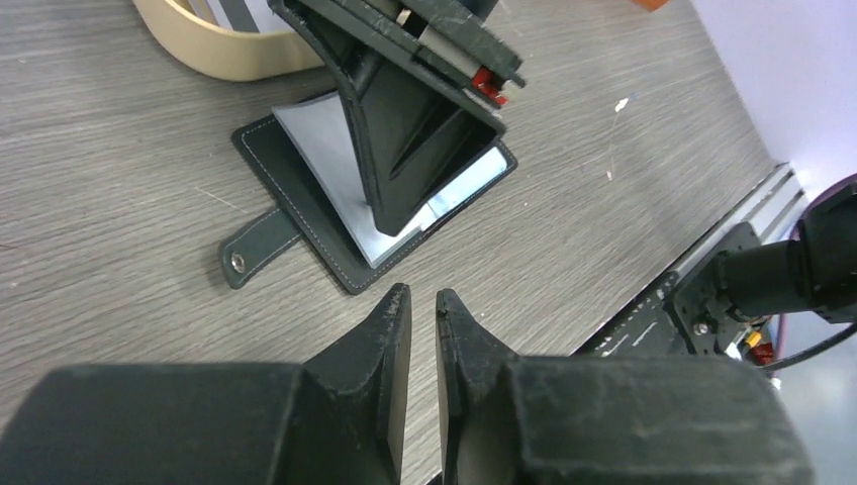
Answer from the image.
[INFO] tool tip to the card holder @ column 304, row 214 along axis (millimetres): 73
[INFO] the tan tray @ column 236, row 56 L/R of the fingertips: left
[INFO] the tan tray distance from lens (millimetres): 201
[INFO] the card holder @ column 304, row 214 left-right offset from the fingertips (millimetres; count right as positive): -61
